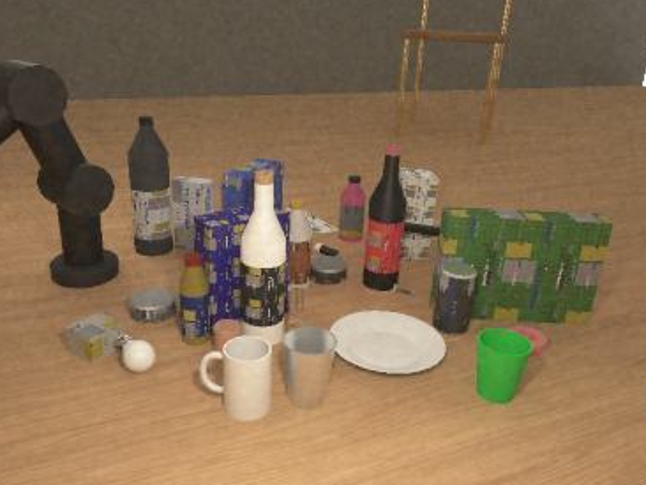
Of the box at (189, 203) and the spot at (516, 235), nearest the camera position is the spot at (516, 235).
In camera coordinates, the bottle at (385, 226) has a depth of 1169 mm.
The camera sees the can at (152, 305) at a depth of 1039 mm.
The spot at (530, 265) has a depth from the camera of 1089 mm.
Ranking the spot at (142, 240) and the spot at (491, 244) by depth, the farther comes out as the spot at (142, 240).
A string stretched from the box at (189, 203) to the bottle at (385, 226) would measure 463 mm.
